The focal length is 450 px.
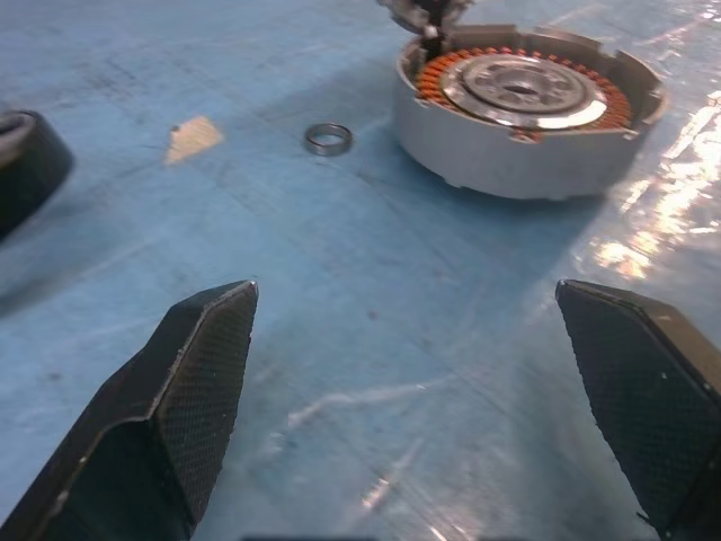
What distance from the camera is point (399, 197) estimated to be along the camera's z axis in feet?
0.52

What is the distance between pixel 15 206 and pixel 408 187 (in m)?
0.12

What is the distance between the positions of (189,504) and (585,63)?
20.5cm

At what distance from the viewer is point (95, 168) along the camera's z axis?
0.561 ft

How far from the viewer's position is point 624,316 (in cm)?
7.7

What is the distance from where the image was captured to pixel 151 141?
185 mm

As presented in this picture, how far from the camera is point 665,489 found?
0.07 m

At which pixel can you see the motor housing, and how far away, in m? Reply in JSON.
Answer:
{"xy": [521, 104], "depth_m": 0.153}

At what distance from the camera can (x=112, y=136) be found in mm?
187

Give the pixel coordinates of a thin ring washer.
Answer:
(327, 138)

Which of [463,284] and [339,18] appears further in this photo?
[339,18]

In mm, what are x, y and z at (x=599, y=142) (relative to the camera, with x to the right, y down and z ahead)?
(73, -39, 133)

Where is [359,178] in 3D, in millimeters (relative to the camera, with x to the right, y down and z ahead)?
(0, -35, 168)

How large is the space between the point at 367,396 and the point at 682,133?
186 millimetres

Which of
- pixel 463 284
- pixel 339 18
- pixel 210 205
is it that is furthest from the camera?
pixel 339 18

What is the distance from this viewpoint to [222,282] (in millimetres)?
132

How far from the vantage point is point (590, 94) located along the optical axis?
160 mm

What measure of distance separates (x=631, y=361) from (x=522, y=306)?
5.1cm

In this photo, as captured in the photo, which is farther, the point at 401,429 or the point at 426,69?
the point at 426,69
